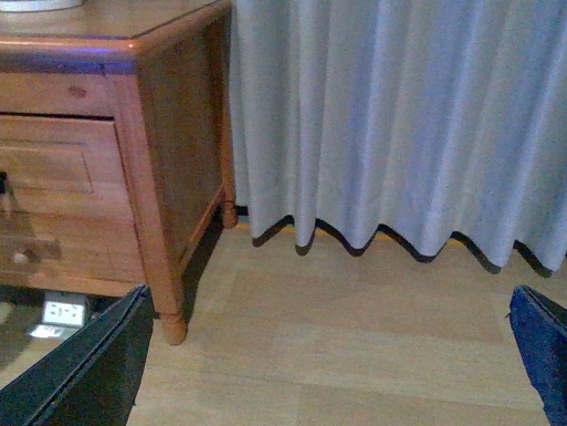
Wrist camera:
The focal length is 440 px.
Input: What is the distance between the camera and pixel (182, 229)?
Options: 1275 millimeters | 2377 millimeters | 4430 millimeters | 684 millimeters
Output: 684 millimeters
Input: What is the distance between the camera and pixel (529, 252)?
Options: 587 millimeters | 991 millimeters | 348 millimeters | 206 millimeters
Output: 991 millimeters
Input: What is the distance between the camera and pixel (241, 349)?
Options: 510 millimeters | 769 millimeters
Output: 769 millimeters
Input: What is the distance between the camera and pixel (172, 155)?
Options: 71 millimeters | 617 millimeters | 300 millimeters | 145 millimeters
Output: 617 millimeters
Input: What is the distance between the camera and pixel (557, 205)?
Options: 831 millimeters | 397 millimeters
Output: 831 millimeters
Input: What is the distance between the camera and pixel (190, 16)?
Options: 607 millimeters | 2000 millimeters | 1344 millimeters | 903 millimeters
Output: 607 millimeters
